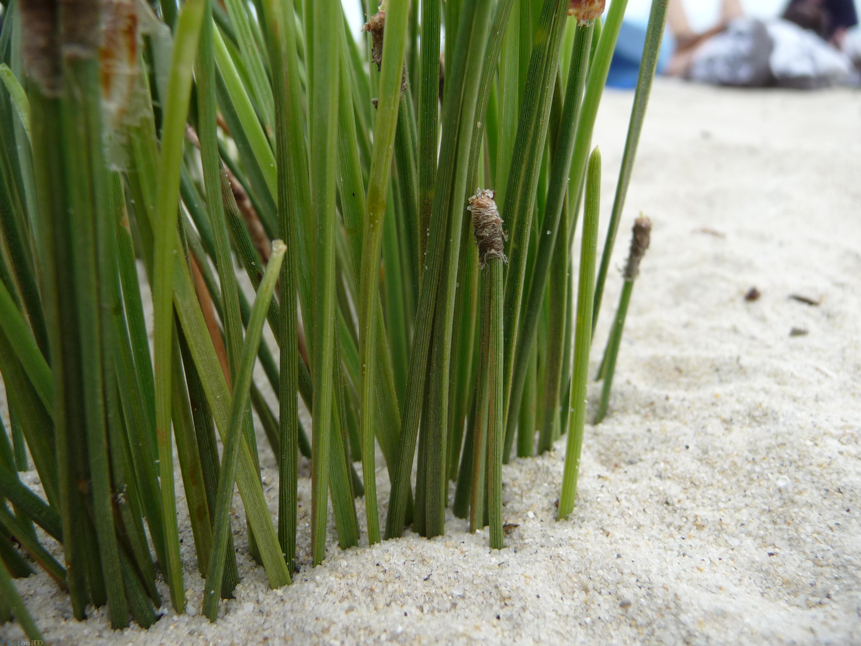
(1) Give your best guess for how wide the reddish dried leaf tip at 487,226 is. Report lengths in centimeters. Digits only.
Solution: 0.7
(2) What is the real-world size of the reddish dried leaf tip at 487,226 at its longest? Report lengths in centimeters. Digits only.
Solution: 1.7
